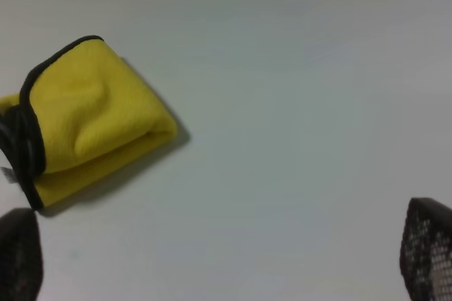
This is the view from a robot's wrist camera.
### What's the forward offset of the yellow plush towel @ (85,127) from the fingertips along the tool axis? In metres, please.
Along the tool axis, the yellow plush towel @ (85,127) sits beyond the tool tip by 0.273 metres.

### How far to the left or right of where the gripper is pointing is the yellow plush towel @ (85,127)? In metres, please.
Lining my fingers up with the yellow plush towel @ (85,127) takes a sideways move of 0.106 metres to the left.

